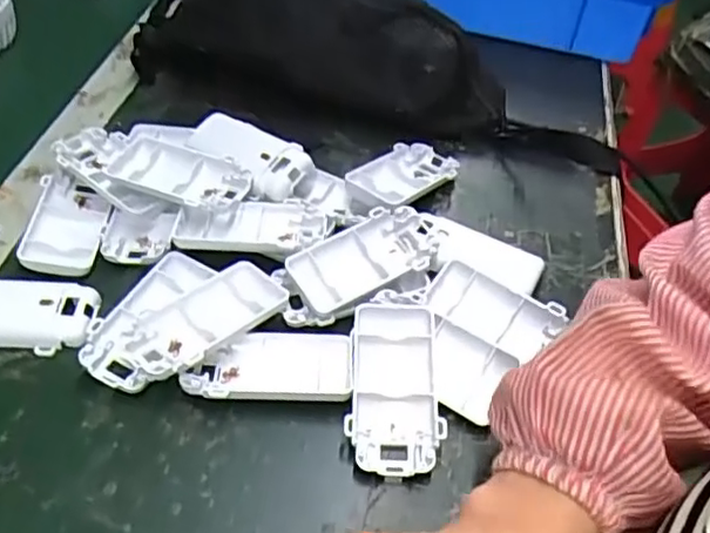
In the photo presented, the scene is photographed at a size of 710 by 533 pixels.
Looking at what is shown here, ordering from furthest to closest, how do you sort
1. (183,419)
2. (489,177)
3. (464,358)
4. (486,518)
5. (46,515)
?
1. (489,177)
2. (464,358)
3. (183,419)
4. (46,515)
5. (486,518)

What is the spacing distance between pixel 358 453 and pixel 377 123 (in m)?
0.295

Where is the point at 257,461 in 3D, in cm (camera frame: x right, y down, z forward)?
(-5.1, 10.2, 36.3)

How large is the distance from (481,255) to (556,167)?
14.5cm

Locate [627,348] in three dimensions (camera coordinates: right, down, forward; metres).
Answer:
(0.118, 0.035, 0.303)

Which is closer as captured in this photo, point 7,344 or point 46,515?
point 46,515

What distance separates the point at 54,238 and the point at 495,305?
0.286 m

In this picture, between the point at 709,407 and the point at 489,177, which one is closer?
the point at 709,407

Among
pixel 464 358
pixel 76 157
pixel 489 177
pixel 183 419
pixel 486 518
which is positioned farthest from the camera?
pixel 489 177

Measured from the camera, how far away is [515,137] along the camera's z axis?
1.814ft

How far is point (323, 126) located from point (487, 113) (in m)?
0.132

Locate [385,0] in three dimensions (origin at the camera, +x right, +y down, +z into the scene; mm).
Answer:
(24, -210, 550)

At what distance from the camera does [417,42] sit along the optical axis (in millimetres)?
543

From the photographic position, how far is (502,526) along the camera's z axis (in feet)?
0.933

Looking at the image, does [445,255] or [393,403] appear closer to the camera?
[393,403]

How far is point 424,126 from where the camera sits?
0.562 m

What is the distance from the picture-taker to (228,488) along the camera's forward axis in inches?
13.79

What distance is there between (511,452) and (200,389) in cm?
16.6

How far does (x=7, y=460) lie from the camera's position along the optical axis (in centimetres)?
35.4

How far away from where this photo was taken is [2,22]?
656 millimetres

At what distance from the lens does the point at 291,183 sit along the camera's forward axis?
1.525 feet

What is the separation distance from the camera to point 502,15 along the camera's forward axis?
2.170 ft

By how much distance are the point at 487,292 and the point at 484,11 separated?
0.341 meters
